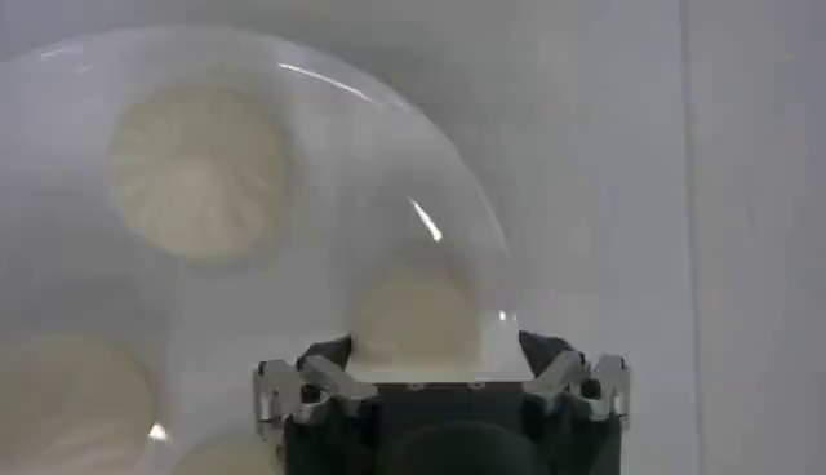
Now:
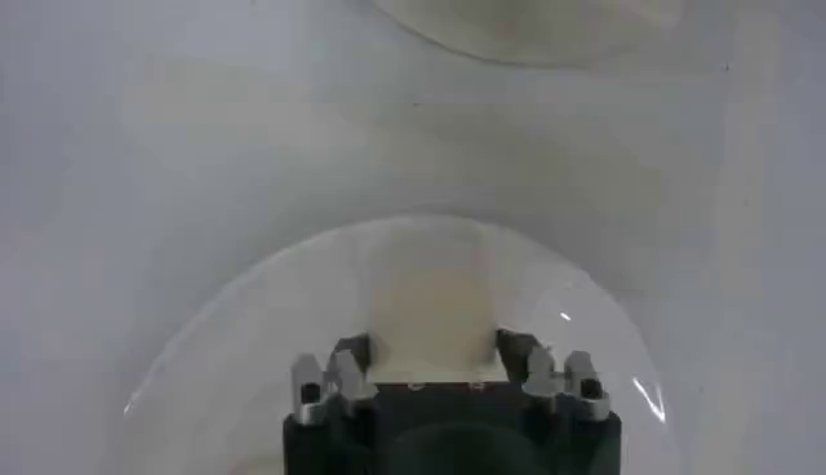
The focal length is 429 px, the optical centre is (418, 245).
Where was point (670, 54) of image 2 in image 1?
out of view
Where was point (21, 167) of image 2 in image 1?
out of view
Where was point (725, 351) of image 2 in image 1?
[554, 166]
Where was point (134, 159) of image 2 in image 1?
out of view
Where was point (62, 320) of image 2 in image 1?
out of view
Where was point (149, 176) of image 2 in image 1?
out of view
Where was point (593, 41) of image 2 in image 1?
out of view
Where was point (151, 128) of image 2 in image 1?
out of view
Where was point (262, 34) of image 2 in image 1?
out of view
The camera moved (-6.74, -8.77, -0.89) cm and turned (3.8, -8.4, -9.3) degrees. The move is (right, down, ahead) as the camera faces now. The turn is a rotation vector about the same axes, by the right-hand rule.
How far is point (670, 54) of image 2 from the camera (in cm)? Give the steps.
Match in image 1: out of view, so can't triangulate
Depth by eye ≈ 28.1 cm
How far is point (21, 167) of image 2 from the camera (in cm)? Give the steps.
Match in image 1: out of view, so can't triangulate
Depth by eye ≈ 19.7 cm
